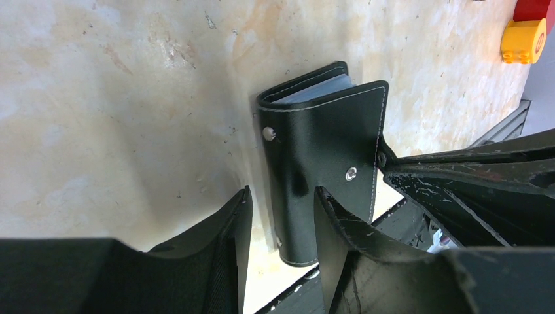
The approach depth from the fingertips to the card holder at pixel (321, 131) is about 20 mm.
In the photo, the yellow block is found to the right of the gripper.
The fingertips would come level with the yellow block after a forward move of 242 mm.
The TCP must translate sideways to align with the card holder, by 19 mm to the right.
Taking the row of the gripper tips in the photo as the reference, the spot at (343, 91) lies above it.
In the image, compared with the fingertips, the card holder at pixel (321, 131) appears higher.
